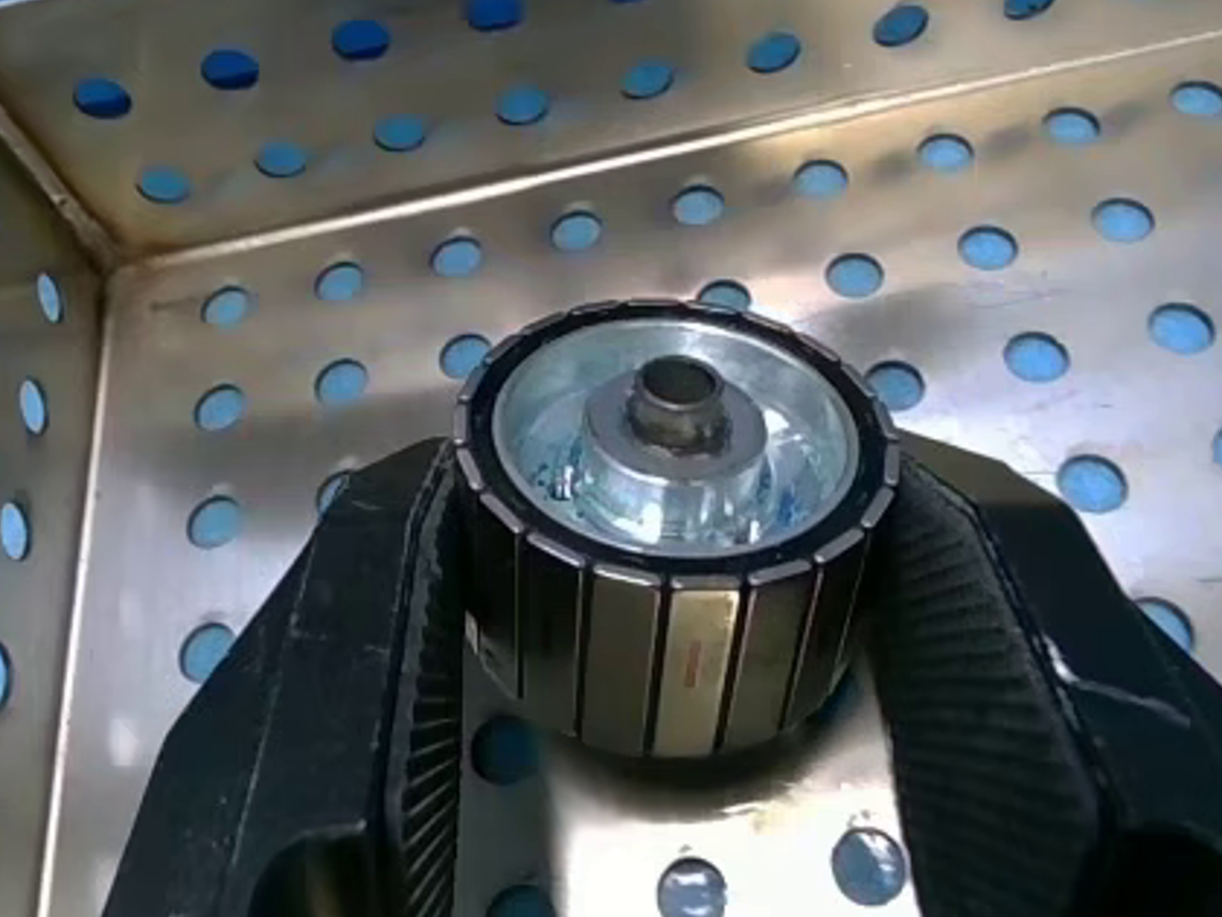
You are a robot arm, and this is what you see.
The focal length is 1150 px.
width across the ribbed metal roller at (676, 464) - 1.1 in
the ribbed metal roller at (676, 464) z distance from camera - 3.4 in
